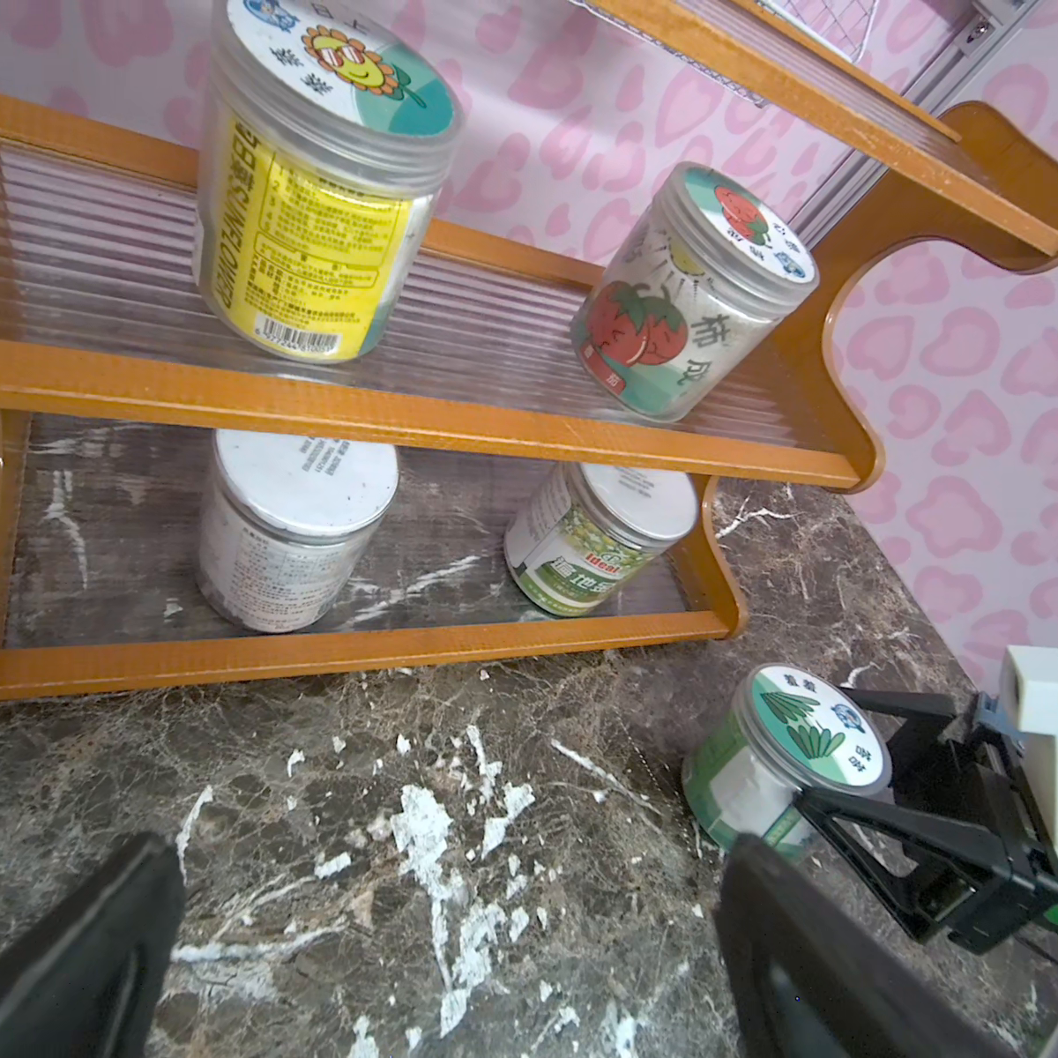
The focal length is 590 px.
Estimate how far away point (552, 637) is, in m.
0.387
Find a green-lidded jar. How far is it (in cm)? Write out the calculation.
Position in the image: (791, 740)
Endpoints: (700, 824), (851, 703)
Apparent size = sqrt((851 - 700)^2 + (824 - 703)^2) = 193 px
Physical size: about 11.6 cm
Depth = focal length * physical size / apparent size = 590 * 11.6 / 193 = 35.5 cm
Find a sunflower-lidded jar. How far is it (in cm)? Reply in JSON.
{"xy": [332, 112], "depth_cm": 17.1}
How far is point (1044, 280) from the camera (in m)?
0.610
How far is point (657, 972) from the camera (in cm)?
33.0
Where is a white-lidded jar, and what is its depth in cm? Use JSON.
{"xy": [297, 494], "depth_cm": 25.0}
